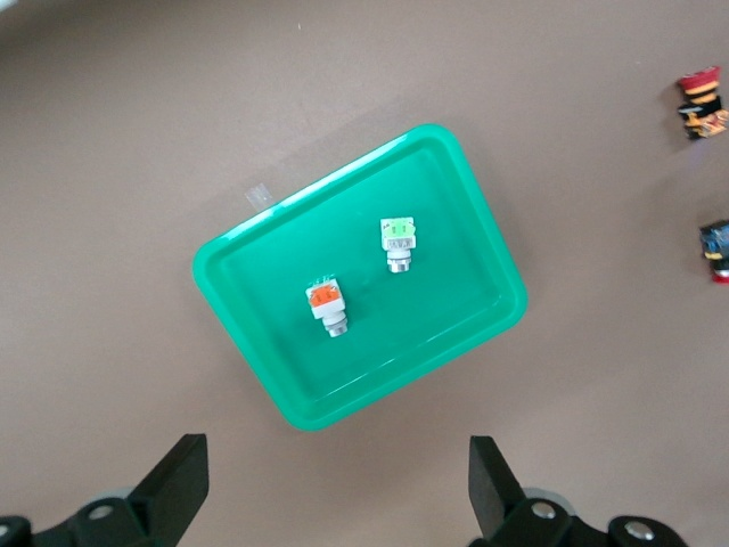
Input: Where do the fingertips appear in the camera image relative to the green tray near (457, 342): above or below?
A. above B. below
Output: B
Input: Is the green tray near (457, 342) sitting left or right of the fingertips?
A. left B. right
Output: B
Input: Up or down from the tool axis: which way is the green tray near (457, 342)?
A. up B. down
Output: B
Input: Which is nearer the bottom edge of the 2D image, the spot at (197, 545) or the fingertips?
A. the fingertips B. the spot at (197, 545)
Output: B
